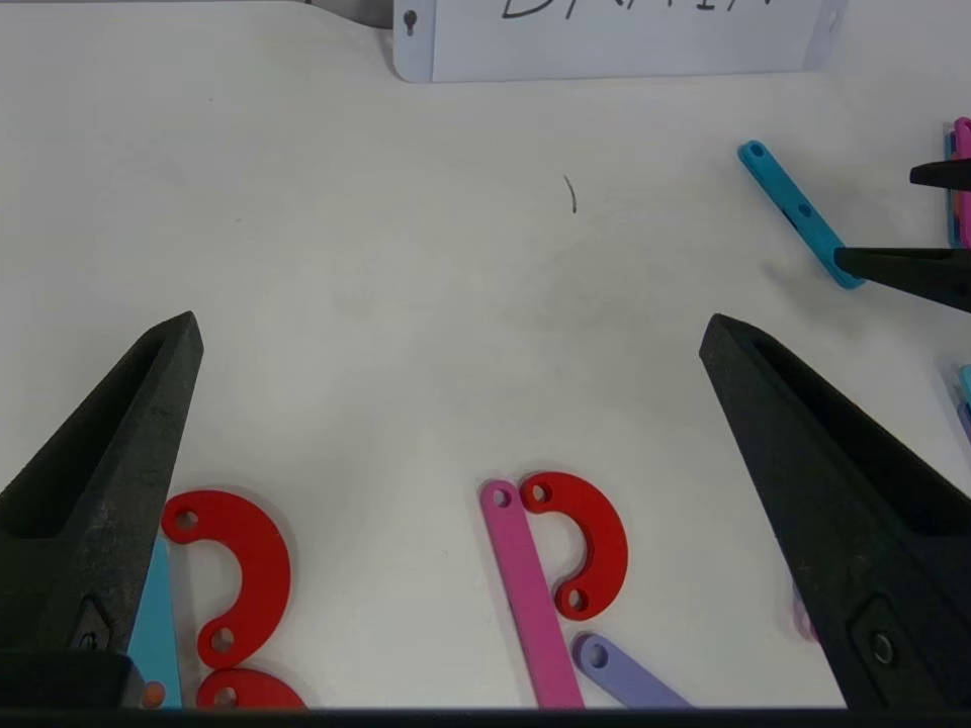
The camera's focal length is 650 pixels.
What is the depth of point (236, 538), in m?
0.27
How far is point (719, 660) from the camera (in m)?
0.31
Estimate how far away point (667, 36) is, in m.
0.43
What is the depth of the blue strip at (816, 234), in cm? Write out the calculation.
Physical size: about 11.6 cm
Edges: (745, 143), (857, 286)
Apparent size = sqrt((857 - 745)^2 + (286 - 143)^2) = 182 px
Distance from the camera = focal length * physical size / apparent size = 650 * 11.6 / 182 = 41.4 cm
